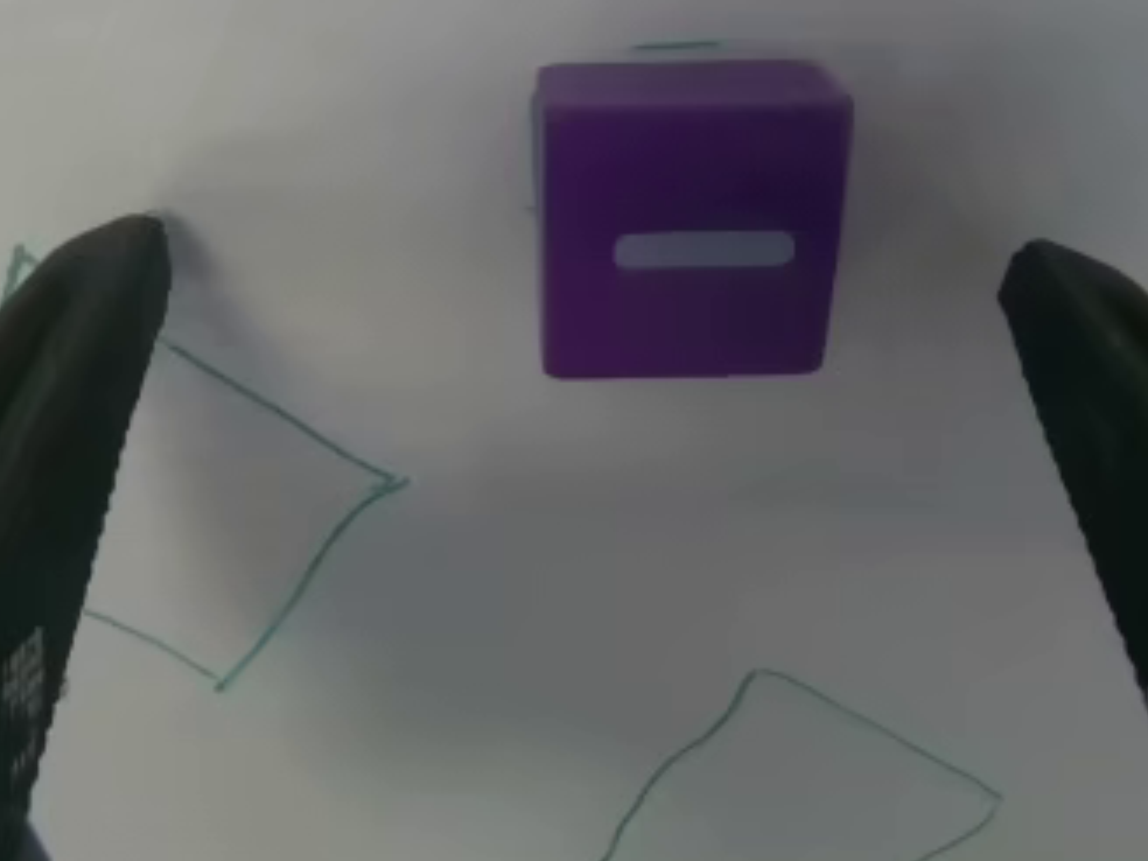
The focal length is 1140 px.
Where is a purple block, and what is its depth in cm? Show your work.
Position in the image: (687, 148)
Endpoints: (694, 64), (694, 376)
Apparent size = 376 - 64 = 312 px
Physical size ≈ 3.2 cm
Distance from the camera = focal length × physical size / apparent size = 1140 × 3.2 / 312 = 11.7 cm
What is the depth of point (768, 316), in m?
0.116
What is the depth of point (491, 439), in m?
0.141
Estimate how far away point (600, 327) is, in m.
0.117
